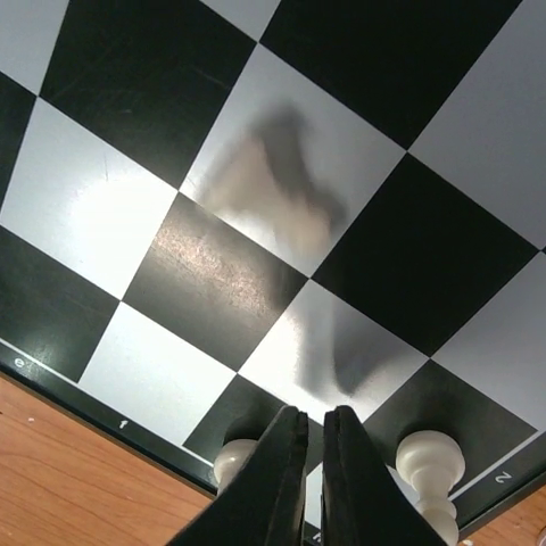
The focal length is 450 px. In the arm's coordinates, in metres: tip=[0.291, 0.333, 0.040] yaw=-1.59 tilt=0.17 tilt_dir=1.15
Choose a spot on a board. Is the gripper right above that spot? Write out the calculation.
Board: pixel (485, 300)
Going straight down, the gripper lands at: (326, 394)
Gap right in the picture ≈ 0.031 m
Gap up in the picture ≈ 0.027 m
Picture right, in the arm's axes = (cos(yaw), sin(yaw)) = (cos(-1.59), sin(-1.59)) = (-0.019, -1.000)
Picture up, in the arm's axes = (-sin(yaw), cos(yaw)) = (1.000, -0.019)
Move = gap right * picture right + gap up * picture up = 0.031 * (-0.019, -1.000) + 0.027 * (1.000, -0.019) = (0.026, -0.032) m
New position = tip + move = (0.291, 0.333) + (0.026, -0.032) = (0.317, 0.301) m
Distance to move = sqrt(0.026^2 + (-0.032)^2) = 0.041 m
Lined up (within 0.02 m)? 0.041 >= 0.02, so no
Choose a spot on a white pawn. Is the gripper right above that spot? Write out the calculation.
White pawn: pixel (429, 461)
Going straight down, the gripper lands at: (326, 394)
Gap right in the picture ≈ 0.024 m
Gap up in the picture ≈ -0.012 m
Picture right, in the arm's axes = (cos(yaw), sin(yaw)) = (cos(-1.59), sin(-1.59)) = (-0.019, -1.000)
Picture up, in the arm's axes = (-sin(yaw), cos(yaw)) = (1.000, -0.019)
Move = gap right * picture right + gap up * picture up = 0.024 * (-0.019, -1.000) + (-0.012) * (1.000, -0.019) = (-0.012, -0.024) m
New position = tip + move = (0.291, 0.333) + (-0.012, -0.024) = (0.279, 0.309) m
Distance to move = sqrt((-0.012)^2 + (-0.024)^2) = 0.027 m
Lined up (within 0.02 m)? 0.027 >= 0.02, so no
